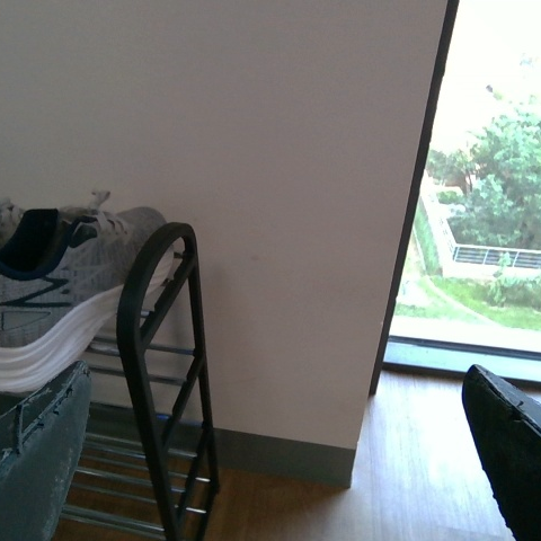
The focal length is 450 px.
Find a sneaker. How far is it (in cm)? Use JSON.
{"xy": [38, 298], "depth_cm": 35.4}
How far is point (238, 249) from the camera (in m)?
0.597
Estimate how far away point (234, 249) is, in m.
0.597
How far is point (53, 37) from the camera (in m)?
0.503
